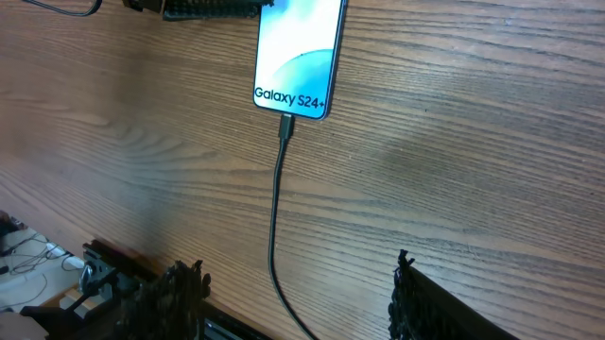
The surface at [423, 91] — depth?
22.5 centimeters.
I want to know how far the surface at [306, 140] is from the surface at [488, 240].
16.4 centimeters.
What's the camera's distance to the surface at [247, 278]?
35.2 centimeters.
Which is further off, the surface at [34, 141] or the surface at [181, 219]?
The surface at [34, 141].
